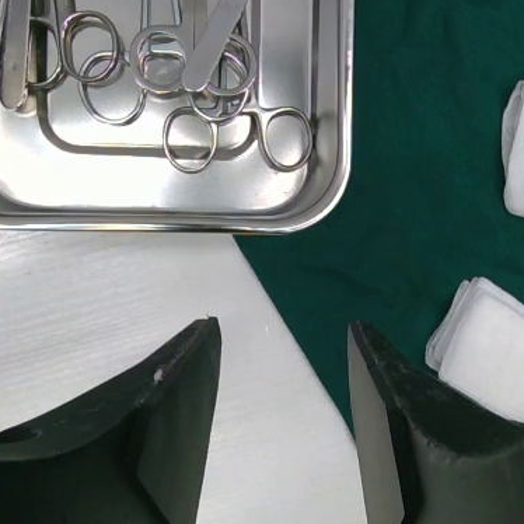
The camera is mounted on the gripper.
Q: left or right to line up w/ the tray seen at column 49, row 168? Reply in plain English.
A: In this image, the tray sits on the gripper's left.
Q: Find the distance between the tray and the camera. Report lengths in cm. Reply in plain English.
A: The distance from the camera to the tray is 23.6 centimeters.
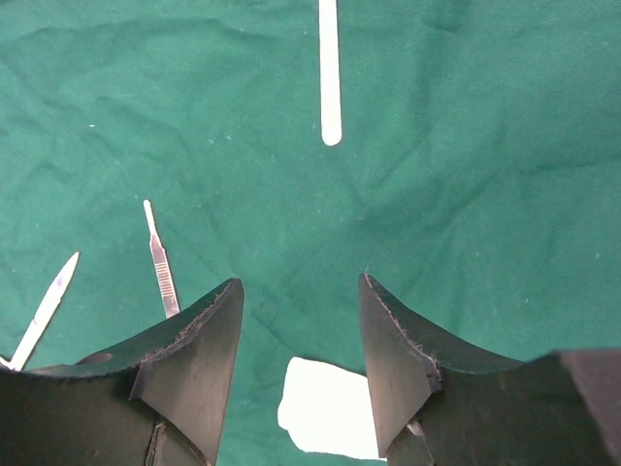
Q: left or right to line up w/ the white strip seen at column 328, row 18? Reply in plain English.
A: In this image, the white strip seen at column 328, row 18 sits on the gripper's right.
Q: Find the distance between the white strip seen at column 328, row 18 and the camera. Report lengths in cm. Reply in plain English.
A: The distance from the camera to the white strip seen at column 328, row 18 is 21.8 centimeters.
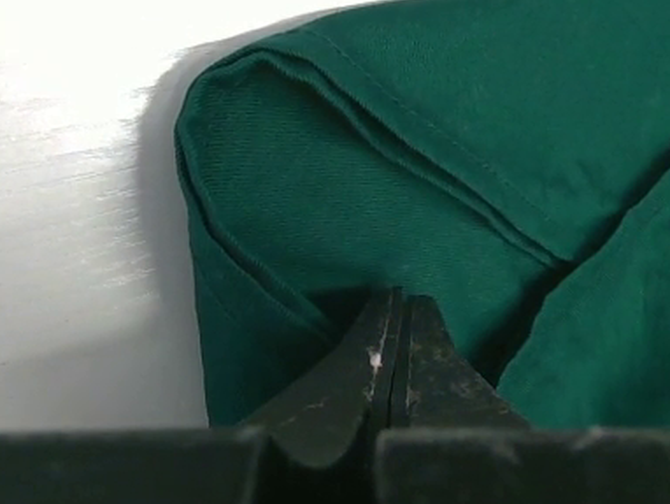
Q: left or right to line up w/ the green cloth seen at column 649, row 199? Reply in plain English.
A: In this image, the green cloth sits on the gripper's right.
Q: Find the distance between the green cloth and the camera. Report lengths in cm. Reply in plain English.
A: The distance from the camera to the green cloth is 20.4 centimeters.
